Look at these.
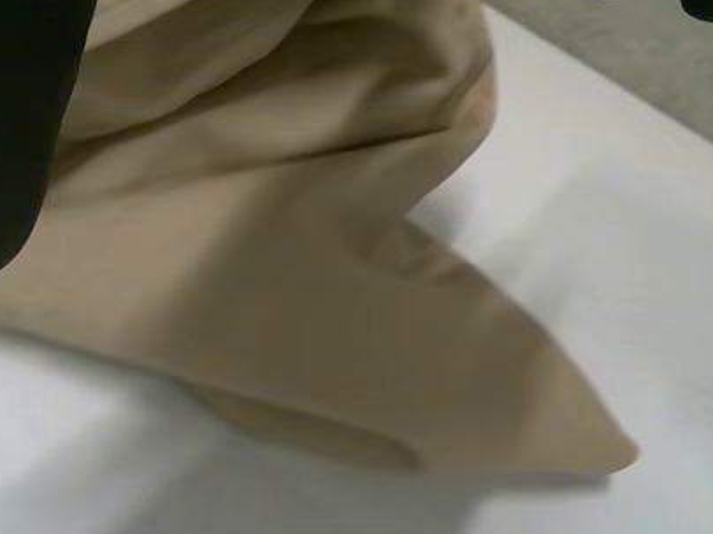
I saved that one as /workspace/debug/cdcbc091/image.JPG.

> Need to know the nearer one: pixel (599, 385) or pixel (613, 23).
Pixel (599, 385) is closest.
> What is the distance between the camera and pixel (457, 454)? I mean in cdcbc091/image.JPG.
Pixel (457, 454) sits about 31 cm away.
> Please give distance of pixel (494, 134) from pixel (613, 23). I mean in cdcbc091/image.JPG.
About 22 cm, straight-line.
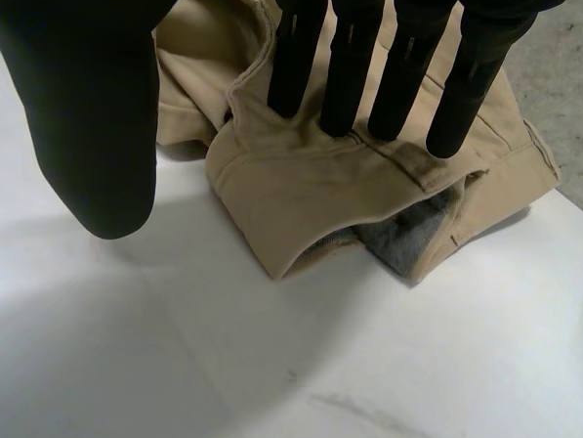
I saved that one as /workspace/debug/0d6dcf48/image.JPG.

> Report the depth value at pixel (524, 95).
Maybe 50 cm.
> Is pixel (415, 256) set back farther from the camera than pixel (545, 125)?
No
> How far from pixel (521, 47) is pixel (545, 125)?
Somewhere around 11 cm.
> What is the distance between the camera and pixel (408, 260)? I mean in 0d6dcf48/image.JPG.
The camera is 26 cm from pixel (408, 260).
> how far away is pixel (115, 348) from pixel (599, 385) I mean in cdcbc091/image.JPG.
My estimate is 25 cm.
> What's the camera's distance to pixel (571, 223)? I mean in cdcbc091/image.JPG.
Approximately 45 cm.
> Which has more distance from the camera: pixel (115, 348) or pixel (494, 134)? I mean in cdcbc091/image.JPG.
Pixel (494, 134), I'd say.
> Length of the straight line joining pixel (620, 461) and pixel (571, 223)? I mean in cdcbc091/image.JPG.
Estimated: 17 cm.
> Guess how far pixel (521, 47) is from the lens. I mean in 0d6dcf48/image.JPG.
The depth is 49 cm.
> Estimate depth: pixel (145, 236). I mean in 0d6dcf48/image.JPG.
About 21 cm from the camera.
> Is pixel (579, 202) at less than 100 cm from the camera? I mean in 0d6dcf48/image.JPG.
Yes
